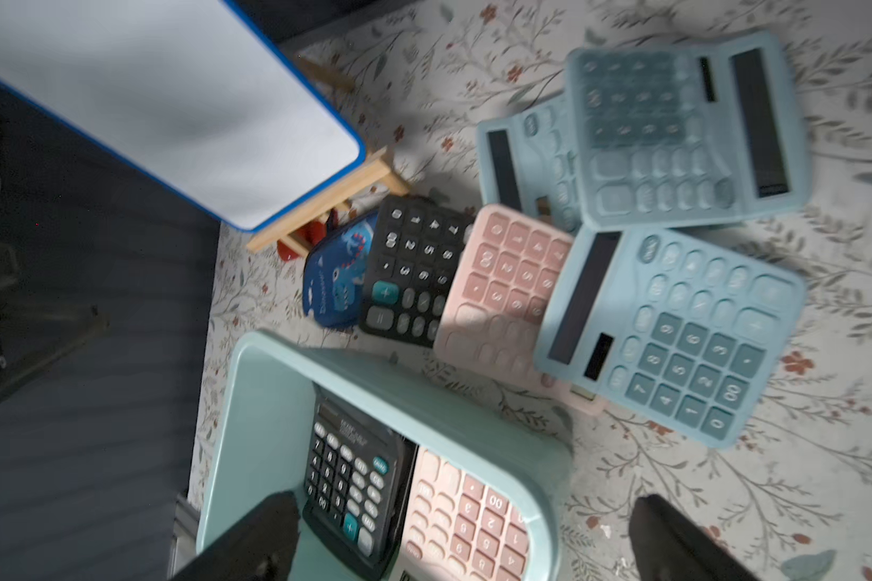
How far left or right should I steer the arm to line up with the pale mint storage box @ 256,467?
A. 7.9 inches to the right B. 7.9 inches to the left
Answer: B. 7.9 inches to the left
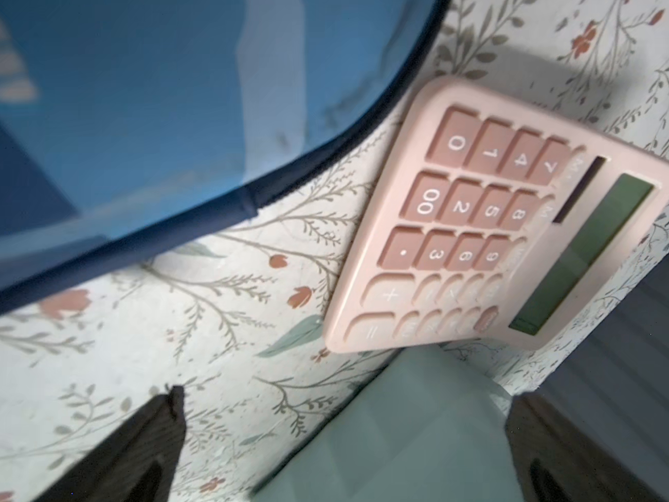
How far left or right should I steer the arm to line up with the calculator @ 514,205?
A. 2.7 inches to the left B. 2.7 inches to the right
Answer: B. 2.7 inches to the right
